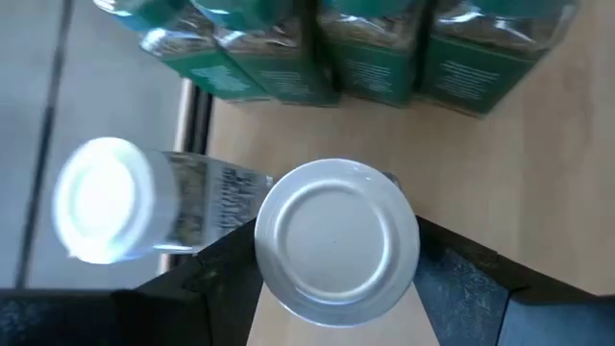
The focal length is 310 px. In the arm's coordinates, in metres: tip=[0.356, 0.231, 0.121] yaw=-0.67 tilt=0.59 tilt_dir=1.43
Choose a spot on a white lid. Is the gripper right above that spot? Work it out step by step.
White lid: at (336, 234)
Going straight down, the gripper lands at: (338, 230)
Error right in the image ≈ 0.007 m
Error up in the image ≈ -0.001 m
Image right, in the arm's axes = (cos(yaw), sin(yaw)) = (cos(-0.67), sin(-0.67)) = (0.784, -0.621)
Image up, in the arm's axes = (-sin(yaw), cos(yaw)) = (0.621, 0.784)
Move = error right × image right + error up × image up = 0.007 × (0.784, -0.621) + (-0.001) × (0.621, 0.784) = (0.005, -0.005) m
New position = tip + move = (0.356, 0.231) + (0.005, -0.005) = (0.361, 0.226) m
Length of the move = √(0.005² + (-0.005)²) = 0.007 m
Lined up (within 0.02 m)? 0.007 < 0.02, so yes
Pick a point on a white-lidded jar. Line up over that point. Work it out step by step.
White-lidded jar: at (144, 201)
Going straight down, the gripper lands at: (338, 230)
Error right in the image ≈ -0.054 m
Error up in the image ≈ 0.009 m
Image right, in the arm's axes = (cos(yaw), sin(yaw)) = (cos(-0.67), sin(-0.67)) = (0.784, -0.621)
Image up, in the arm's axes = (-sin(yaw), cos(yaw)) = (0.621, 0.784)
Move = error right × image right + error up × image up = -0.054 × (0.784, -0.621) + 0.009 × (0.621, 0.784) = (-0.037, 0.041) m
New position = tip + move = (0.356, 0.231) + (-0.037, 0.041) = (0.319, 0.272) m
Length of the move = √((-0.037)² + 0.041²) = 0.055 m
Lined up before the move (within 0.02 m)? 0.055 ≥ 0.02, so no
